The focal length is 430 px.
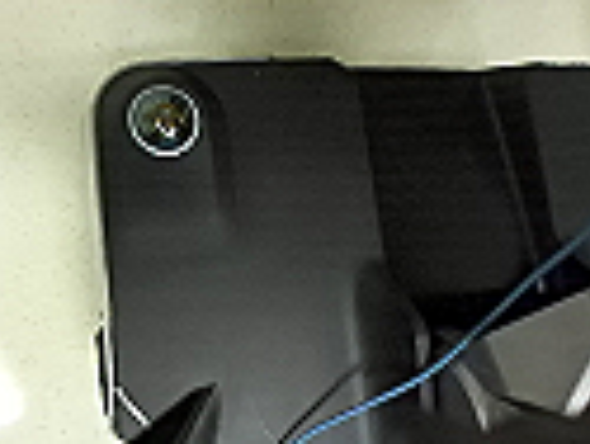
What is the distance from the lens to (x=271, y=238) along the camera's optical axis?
346 mm

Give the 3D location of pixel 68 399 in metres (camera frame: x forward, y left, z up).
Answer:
(0.574, 0.309, -0.242)

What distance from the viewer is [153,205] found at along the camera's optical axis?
32.7 cm

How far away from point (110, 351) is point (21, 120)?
1.377ft

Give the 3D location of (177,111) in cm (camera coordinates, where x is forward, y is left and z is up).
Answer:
(33.1, 9.2, 8.7)

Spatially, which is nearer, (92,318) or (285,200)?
(285,200)

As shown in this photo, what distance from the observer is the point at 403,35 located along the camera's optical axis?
0.731 m

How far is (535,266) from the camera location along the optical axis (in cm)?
44.7

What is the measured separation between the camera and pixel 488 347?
0.290 meters

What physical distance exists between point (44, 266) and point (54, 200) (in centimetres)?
9.1

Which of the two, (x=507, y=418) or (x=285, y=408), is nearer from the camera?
(x=507, y=418)

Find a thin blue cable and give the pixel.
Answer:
[436,366]

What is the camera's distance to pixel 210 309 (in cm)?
32.9

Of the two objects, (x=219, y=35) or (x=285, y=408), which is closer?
(x=285, y=408)

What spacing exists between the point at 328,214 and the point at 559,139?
27.5 centimetres

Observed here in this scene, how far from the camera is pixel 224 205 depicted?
1.119 ft

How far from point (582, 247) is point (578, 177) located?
0.243 ft

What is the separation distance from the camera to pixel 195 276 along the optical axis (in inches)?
12.99
